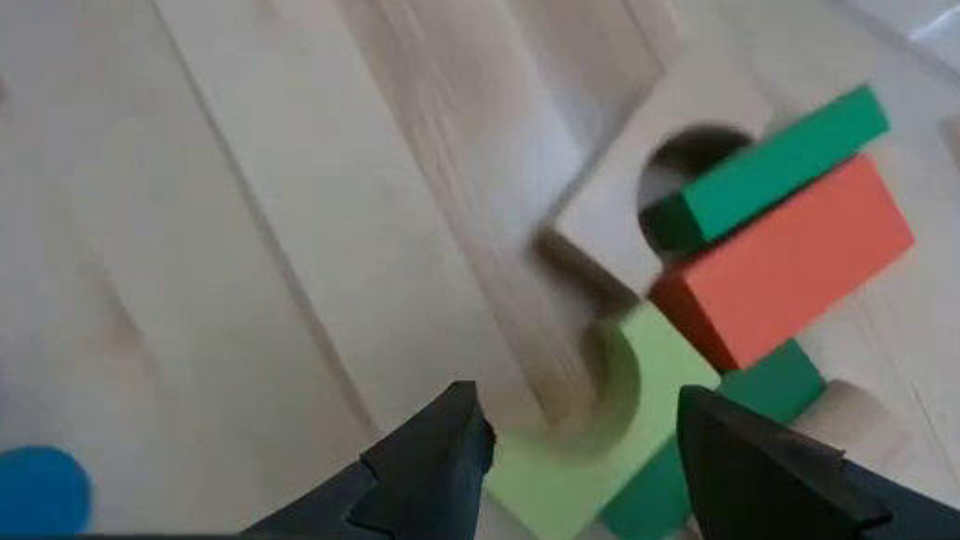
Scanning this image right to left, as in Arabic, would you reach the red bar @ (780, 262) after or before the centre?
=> Before.
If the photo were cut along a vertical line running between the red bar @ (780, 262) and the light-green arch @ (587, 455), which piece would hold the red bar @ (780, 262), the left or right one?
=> Right.
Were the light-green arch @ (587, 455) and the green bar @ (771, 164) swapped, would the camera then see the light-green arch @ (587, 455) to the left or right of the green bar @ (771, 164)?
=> Right.
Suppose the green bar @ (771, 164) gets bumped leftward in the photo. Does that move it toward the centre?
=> Yes.
